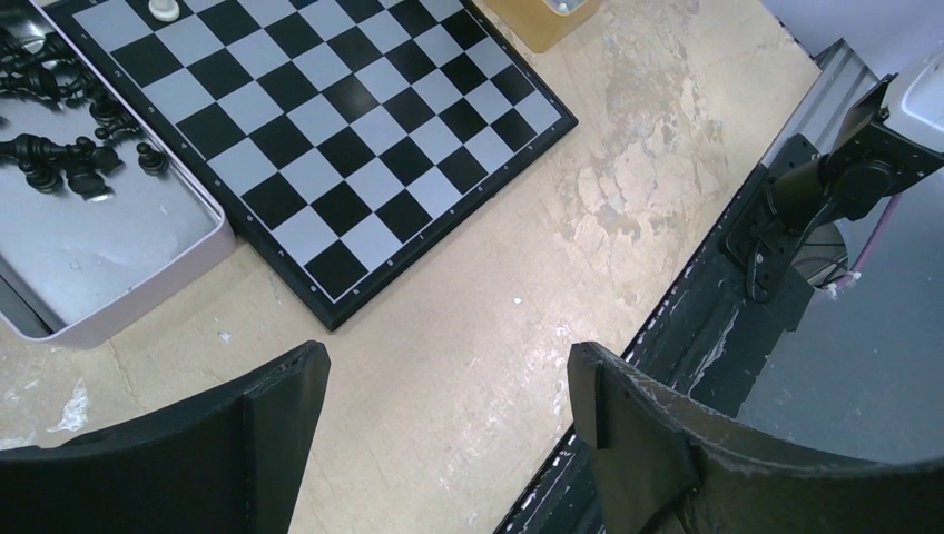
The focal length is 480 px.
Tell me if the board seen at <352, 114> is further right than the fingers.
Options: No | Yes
No

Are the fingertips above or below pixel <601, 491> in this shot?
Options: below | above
above

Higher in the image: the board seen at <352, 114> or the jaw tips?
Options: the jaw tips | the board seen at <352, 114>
the board seen at <352, 114>

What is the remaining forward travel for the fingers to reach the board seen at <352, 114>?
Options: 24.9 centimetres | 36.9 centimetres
24.9 centimetres

